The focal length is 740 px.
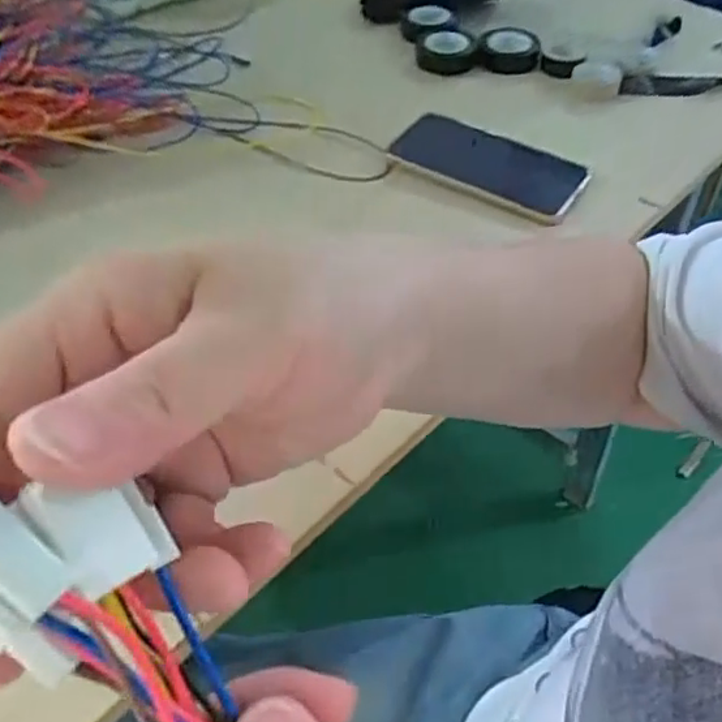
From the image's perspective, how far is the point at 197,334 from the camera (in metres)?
0.16

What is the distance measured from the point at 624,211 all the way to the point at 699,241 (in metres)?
0.27

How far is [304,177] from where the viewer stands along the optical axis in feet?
2.04

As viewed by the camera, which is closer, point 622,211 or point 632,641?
point 632,641

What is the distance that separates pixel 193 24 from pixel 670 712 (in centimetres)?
84.7

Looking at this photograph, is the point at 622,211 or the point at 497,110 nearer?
the point at 622,211

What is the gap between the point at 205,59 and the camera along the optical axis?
2.405 ft

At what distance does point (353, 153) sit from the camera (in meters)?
0.63

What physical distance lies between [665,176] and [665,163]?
1.4 centimetres

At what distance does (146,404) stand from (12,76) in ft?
1.76

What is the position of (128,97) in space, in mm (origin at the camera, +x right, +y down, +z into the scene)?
(-194, -222, 645)

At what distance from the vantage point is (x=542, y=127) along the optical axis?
2.123 ft

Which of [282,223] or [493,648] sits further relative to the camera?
[282,223]

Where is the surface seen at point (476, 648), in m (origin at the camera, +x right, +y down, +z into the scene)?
(0.072, 0.179, 0.452)

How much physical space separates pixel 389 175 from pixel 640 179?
21.0cm

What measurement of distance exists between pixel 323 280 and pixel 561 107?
58.3 centimetres

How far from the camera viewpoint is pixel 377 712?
42.3 cm

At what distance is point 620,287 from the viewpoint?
1.032ft

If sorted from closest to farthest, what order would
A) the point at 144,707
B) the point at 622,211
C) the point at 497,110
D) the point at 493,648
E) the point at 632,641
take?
the point at 144,707 < the point at 632,641 < the point at 493,648 < the point at 622,211 < the point at 497,110

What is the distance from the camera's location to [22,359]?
0.16 meters

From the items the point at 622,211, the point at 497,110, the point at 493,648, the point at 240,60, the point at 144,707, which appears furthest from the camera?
the point at 240,60

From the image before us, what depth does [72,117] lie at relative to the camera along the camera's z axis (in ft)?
2.04

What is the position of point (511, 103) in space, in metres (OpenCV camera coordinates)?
(0.144, -0.244, 0.693)
